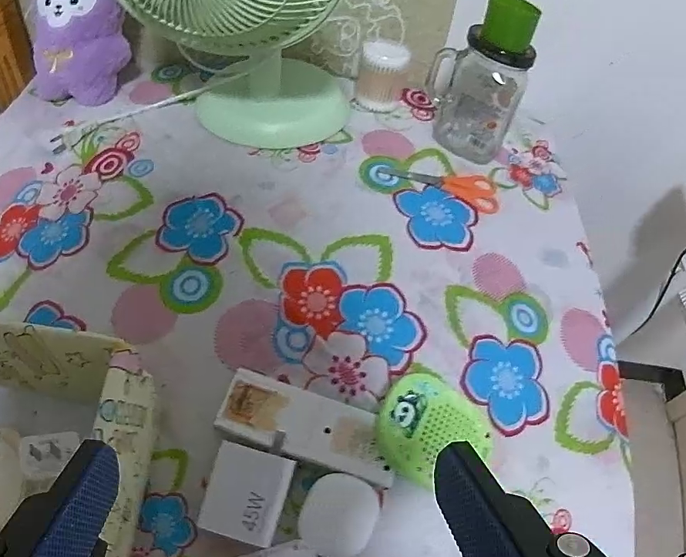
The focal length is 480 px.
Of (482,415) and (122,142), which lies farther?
(122,142)

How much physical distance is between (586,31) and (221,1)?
0.463m

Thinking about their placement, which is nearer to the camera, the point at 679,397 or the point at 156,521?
the point at 156,521

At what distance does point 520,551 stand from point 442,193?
429 mm

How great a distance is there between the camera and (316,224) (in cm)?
42.2

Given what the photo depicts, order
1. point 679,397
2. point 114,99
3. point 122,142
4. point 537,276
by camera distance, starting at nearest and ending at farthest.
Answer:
point 537,276
point 122,142
point 114,99
point 679,397

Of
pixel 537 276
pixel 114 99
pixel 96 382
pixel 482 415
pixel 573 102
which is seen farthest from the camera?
pixel 573 102

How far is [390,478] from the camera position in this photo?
0.927ft

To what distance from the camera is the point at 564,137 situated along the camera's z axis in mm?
637

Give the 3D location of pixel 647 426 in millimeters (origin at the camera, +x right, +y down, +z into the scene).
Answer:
(942, 413, 1177)

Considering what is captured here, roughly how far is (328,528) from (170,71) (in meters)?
0.562

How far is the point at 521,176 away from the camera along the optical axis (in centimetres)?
51.5

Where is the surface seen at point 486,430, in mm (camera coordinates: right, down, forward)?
(107, 107, 321)

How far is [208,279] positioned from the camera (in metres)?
0.372

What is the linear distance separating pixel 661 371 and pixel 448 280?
124.9 centimetres

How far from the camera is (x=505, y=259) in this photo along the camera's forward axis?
1.420ft

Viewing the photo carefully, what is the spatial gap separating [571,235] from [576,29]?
0.918 feet

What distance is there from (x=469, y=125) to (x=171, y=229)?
0.318 meters

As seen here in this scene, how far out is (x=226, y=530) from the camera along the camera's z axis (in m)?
0.241

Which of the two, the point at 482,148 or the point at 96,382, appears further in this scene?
the point at 482,148

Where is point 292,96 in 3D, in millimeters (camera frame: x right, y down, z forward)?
(-51, -204, 503)

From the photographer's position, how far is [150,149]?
1.502 feet

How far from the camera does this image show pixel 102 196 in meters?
0.411
